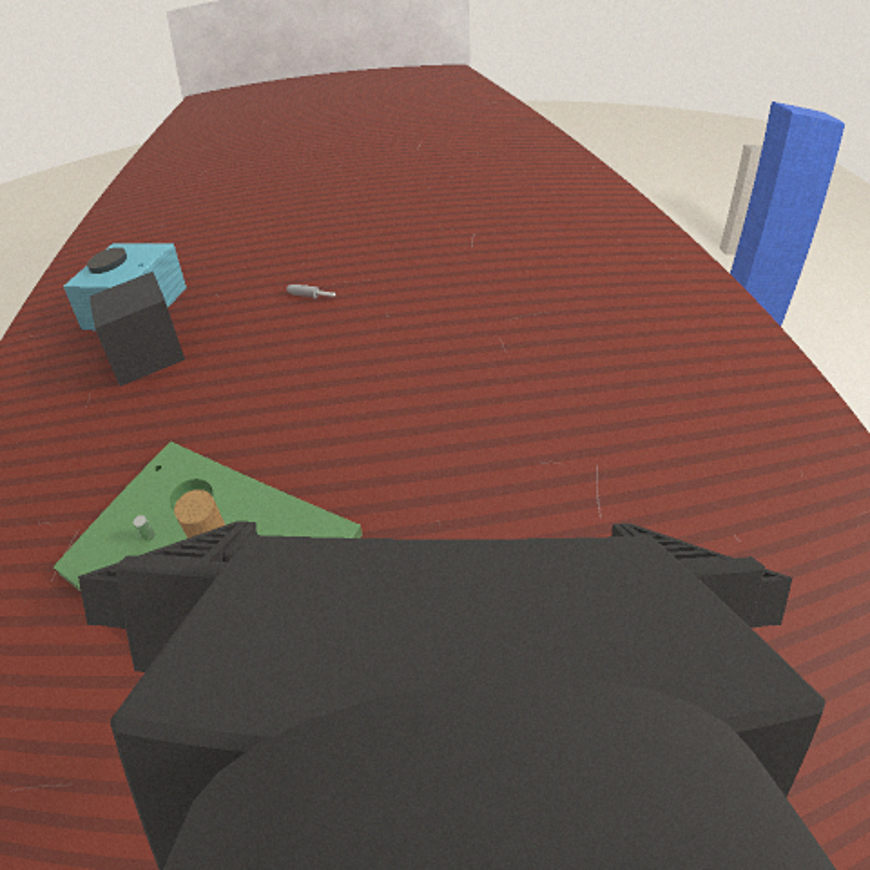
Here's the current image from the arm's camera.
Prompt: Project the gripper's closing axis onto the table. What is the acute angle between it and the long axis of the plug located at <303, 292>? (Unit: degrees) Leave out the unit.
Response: 20

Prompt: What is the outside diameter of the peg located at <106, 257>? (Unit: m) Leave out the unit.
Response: 0.038

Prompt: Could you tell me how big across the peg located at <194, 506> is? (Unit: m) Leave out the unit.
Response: 0.018

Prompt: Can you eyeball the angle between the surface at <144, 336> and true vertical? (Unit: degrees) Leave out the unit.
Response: 0

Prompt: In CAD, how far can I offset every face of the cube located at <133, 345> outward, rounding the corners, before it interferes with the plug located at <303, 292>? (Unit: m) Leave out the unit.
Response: 0.104

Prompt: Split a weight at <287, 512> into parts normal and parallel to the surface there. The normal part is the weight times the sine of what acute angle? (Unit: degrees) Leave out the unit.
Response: 90

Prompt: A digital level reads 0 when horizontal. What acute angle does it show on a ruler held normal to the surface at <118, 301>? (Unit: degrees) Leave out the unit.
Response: 90

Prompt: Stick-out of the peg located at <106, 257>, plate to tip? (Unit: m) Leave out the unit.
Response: 0.006

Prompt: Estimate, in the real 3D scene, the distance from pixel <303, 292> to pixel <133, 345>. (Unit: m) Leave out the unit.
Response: 0.152

